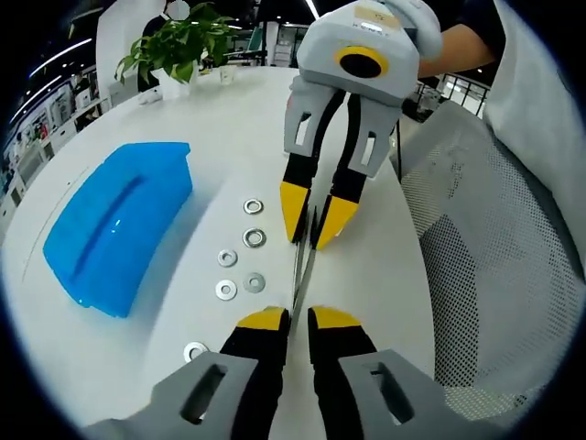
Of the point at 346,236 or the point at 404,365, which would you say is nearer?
the point at 404,365

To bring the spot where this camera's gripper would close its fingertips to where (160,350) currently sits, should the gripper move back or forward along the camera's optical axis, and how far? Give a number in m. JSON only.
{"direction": "back", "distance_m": 0.029}

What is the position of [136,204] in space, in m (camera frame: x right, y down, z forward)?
(-0.116, -0.012, 0.105)

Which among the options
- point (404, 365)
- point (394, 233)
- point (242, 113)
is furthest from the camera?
point (242, 113)

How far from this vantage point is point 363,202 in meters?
0.209

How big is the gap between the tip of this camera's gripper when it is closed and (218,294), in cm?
6.0

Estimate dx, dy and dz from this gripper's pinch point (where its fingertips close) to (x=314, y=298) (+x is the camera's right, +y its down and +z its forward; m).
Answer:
(0.010, -0.002, 0.017)

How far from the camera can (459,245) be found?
172 millimetres

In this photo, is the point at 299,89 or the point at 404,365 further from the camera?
the point at 299,89

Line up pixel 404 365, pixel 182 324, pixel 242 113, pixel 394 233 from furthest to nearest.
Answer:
1. pixel 242 113
2. pixel 394 233
3. pixel 182 324
4. pixel 404 365

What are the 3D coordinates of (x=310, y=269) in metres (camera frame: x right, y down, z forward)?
(0.011, 0.038, 0.148)

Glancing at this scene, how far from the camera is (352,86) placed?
0.337ft

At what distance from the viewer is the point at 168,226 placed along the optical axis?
153 millimetres

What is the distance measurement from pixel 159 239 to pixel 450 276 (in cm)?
30.6

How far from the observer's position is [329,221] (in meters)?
0.144

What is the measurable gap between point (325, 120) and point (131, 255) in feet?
0.589

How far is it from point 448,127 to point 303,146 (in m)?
0.258

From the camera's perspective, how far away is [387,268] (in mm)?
156

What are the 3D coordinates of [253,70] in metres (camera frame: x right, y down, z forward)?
(-0.289, -1.009, 0.980)

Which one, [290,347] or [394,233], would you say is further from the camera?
[394,233]

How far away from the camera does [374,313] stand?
128mm

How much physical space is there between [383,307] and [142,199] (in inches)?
8.00

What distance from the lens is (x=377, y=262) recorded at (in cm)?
15.9

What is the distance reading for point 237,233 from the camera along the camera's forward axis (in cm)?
16.2

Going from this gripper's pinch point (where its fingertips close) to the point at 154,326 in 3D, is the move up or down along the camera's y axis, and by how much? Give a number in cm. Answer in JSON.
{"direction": "down", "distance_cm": 1.8}

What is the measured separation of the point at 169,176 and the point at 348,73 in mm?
159

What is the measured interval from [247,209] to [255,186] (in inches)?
1.39
